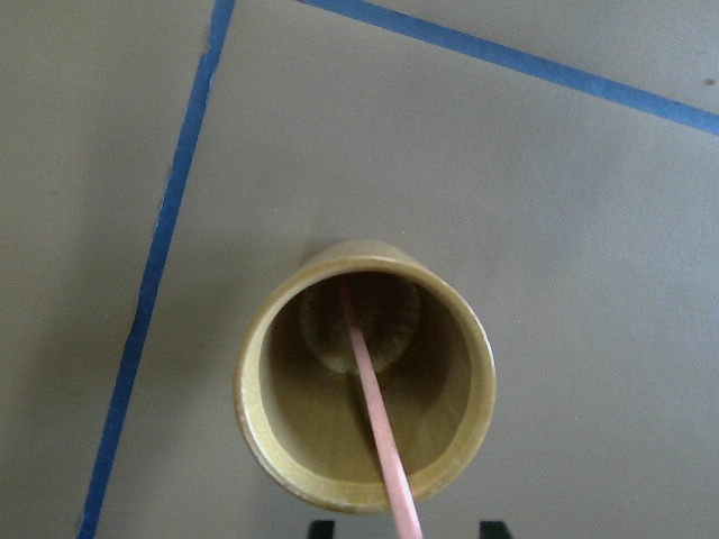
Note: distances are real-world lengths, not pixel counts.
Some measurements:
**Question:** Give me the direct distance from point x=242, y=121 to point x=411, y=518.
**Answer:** 21.5 centimetres

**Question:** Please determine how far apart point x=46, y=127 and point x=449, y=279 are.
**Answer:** 23.4 centimetres

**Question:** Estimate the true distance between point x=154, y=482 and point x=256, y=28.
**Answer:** 26.1 centimetres

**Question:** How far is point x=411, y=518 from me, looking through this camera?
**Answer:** 14.5 centimetres

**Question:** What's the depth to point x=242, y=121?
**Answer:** 28.0 centimetres

